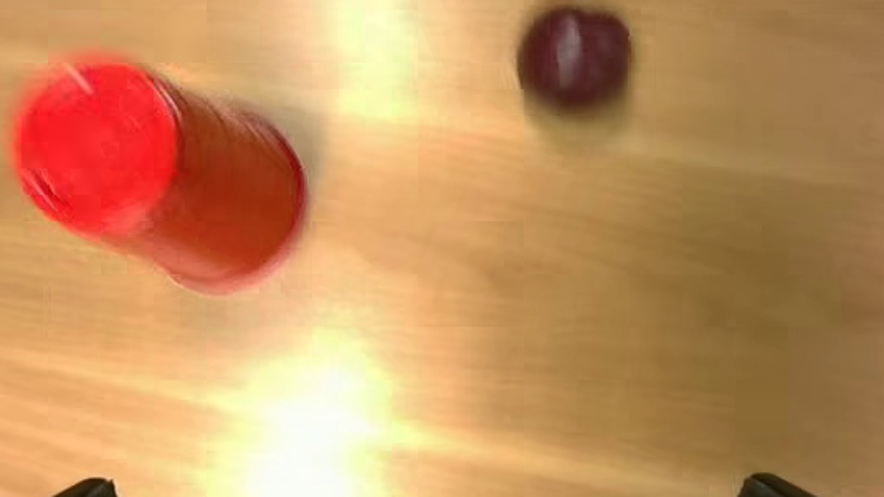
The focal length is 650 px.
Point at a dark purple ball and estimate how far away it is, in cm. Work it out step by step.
Pixel: (575, 56)
Endpoints: (518, 58), (630, 58)
Span in the image = 630 - 518 = 112 px
Real span ≈ 5.0 cm
Depth = focal length · real span / span in the image = 650 · 5.0 / 112 = 29.0 cm
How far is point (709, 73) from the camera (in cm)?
31.6
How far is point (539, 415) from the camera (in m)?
0.321
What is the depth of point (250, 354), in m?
0.333
